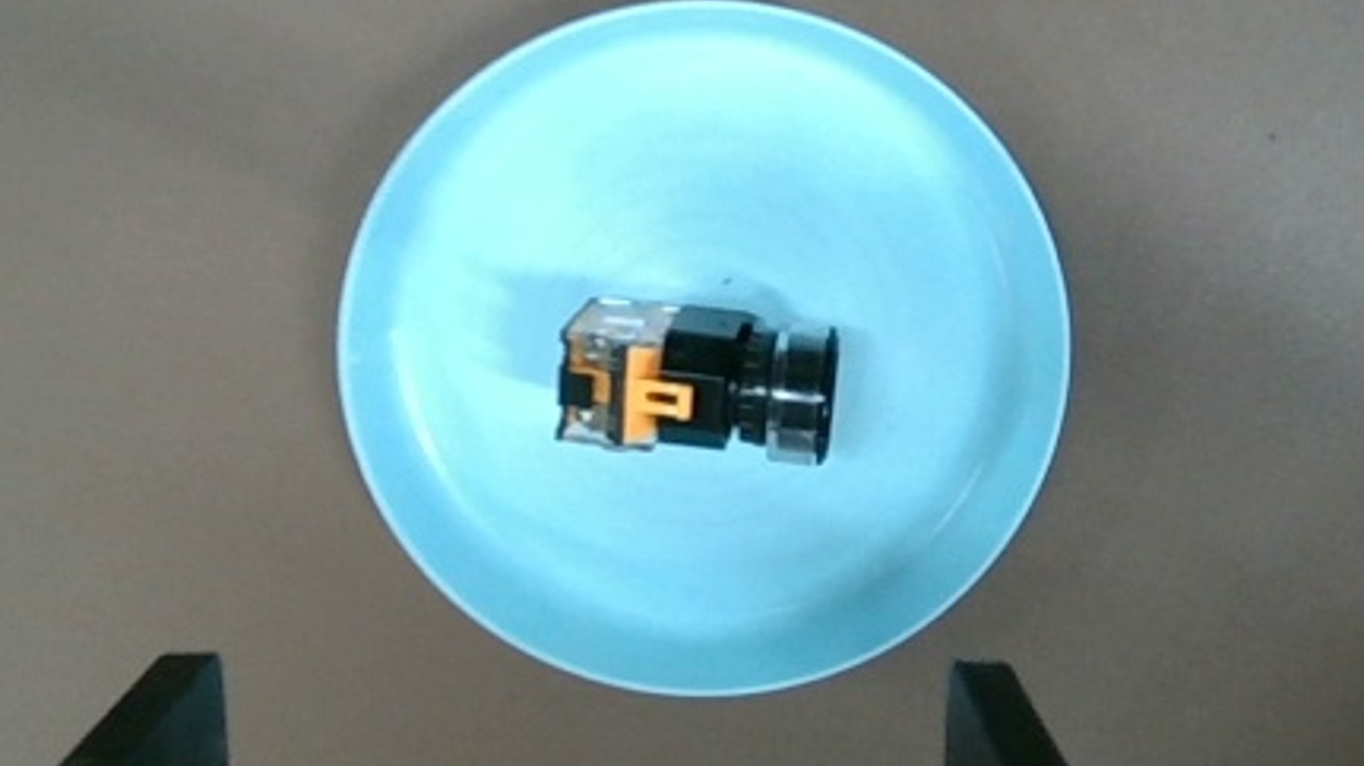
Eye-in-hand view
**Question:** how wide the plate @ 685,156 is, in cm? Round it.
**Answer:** approximately 19 centimetres

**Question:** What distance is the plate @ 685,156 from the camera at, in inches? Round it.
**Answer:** approximately 12 inches

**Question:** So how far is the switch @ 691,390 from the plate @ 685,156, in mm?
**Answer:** approximately 62 millimetres

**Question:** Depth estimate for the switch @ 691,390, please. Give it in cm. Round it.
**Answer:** approximately 29 centimetres

